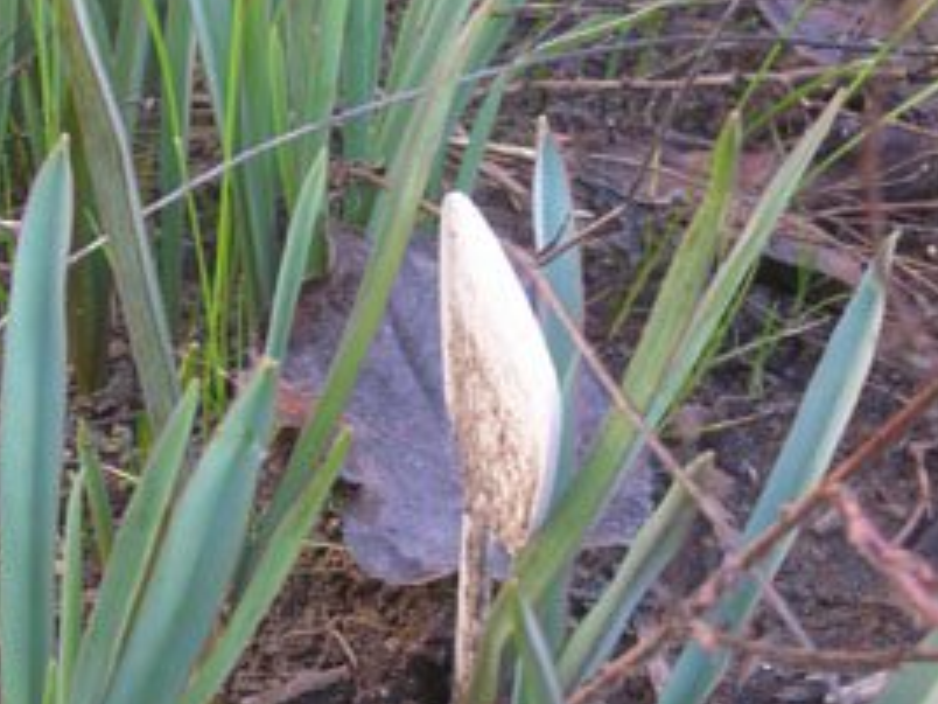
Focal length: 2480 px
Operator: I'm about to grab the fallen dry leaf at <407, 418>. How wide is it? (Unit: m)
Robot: 0.090
